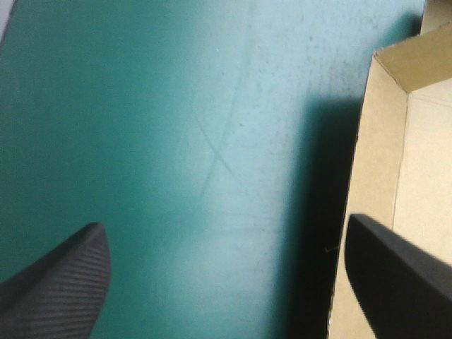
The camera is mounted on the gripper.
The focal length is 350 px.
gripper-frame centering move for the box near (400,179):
Right 17.7 centimetres, down 7.8 centimetres.
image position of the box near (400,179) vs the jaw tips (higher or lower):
Higher.
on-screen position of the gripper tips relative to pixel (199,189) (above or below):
Below.
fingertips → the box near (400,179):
28.9 centimetres.
